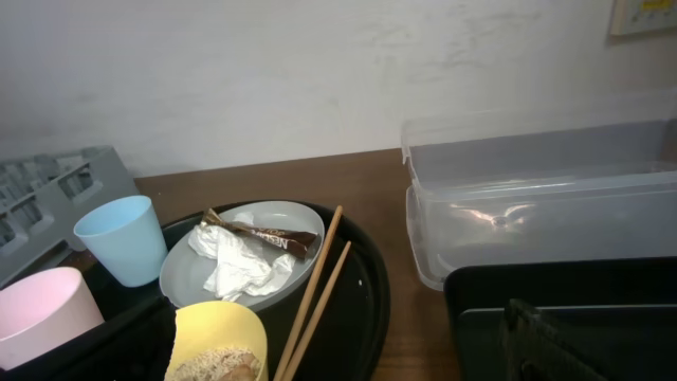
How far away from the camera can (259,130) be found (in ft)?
2.067

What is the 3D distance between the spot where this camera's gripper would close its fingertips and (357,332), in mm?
214

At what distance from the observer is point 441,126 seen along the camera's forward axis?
41.3cm

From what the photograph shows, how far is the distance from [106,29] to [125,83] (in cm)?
8.9

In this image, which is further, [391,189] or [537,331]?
[391,189]

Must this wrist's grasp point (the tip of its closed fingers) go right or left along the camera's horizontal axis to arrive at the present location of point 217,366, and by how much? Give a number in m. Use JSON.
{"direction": "left", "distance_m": 0.092}

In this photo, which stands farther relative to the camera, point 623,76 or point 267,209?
point 623,76

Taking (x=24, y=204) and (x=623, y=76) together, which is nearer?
(x=24, y=204)

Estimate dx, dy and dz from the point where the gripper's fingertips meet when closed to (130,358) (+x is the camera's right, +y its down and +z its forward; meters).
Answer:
(-0.046, 0.003, -0.018)

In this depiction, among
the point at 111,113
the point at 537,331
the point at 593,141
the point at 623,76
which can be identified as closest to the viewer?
the point at 537,331

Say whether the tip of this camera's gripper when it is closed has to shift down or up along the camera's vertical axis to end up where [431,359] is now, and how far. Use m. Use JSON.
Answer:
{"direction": "down", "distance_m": 0.095}

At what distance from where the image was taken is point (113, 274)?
37.7cm

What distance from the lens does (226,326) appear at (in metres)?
0.278

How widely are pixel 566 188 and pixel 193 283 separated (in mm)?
373

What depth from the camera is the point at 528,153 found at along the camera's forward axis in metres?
0.422

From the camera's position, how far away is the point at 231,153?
66.1 centimetres

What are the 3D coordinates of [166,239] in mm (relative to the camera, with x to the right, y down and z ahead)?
(-228, 67, 461)

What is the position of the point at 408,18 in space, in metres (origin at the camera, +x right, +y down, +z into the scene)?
(0.110, -0.258, 0.515)

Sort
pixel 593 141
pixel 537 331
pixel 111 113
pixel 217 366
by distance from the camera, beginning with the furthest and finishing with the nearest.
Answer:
pixel 111 113, pixel 593 141, pixel 217 366, pixel 537 331

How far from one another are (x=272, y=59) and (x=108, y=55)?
0.960 ft

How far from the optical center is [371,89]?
1.881 ft

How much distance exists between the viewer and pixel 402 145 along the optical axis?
37.6 centimetres

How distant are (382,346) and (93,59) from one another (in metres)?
0.670

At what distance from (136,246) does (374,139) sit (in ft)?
1.337

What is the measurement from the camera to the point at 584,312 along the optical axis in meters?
0.271

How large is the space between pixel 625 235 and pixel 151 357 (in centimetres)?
36.6

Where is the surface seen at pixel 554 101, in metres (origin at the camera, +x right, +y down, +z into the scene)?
(0.356, -0.144, 0.553)
